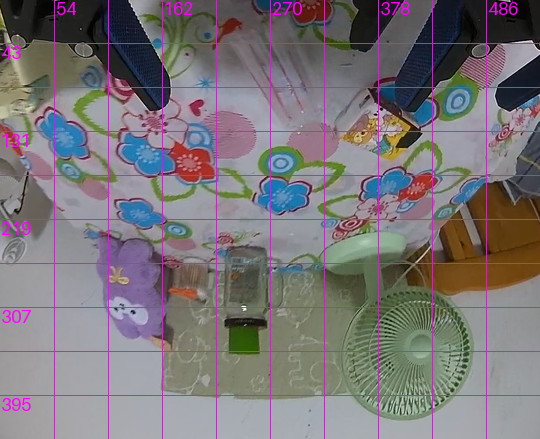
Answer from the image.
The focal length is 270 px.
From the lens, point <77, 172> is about 29 centimeters away.
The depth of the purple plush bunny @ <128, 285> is 44 centimeters.
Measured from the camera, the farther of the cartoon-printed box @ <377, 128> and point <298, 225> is point <298, 225>.
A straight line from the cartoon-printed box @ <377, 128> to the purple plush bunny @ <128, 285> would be 46 centimeters long.
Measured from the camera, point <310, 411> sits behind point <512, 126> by 23 centimeters.
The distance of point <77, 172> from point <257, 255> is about 32 centimeters.
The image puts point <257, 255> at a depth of 47 centimeters.
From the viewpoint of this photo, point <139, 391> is 45 centimeters away.
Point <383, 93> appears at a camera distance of 21 centimeters.
